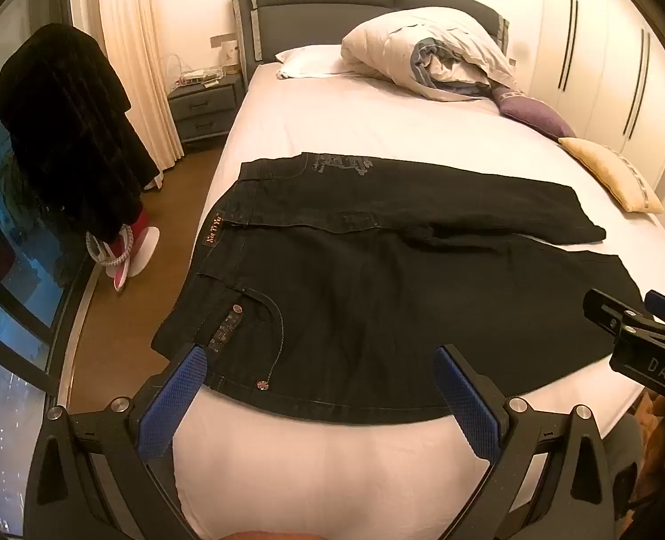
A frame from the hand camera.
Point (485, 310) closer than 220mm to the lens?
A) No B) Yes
A
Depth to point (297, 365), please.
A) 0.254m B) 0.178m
A
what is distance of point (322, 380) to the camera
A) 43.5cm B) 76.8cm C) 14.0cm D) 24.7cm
D
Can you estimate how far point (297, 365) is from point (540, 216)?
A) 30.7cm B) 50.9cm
B
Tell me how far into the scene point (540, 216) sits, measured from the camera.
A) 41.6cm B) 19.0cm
A
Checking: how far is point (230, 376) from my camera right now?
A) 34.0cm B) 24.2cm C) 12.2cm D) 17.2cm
B
